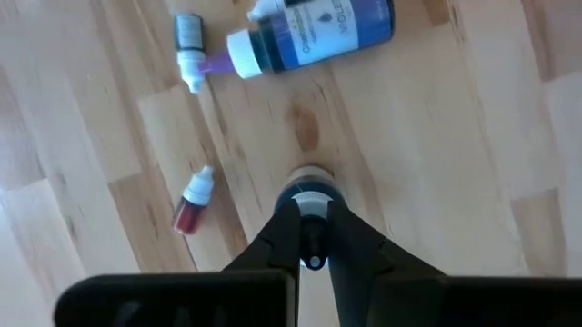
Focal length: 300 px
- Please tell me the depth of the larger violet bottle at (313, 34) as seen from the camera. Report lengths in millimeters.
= 162
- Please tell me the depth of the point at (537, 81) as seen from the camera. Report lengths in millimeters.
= 188
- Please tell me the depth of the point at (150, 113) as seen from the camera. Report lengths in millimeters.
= 207
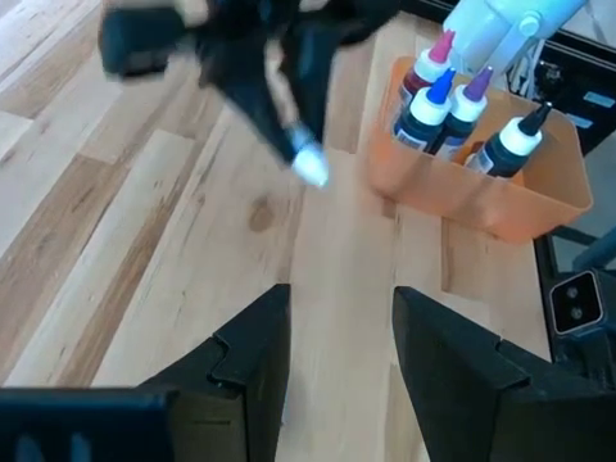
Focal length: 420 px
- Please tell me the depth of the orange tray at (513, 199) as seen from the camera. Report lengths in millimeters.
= 336
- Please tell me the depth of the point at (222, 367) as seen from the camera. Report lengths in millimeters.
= 63
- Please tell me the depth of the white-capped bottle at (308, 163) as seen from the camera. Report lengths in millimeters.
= 257
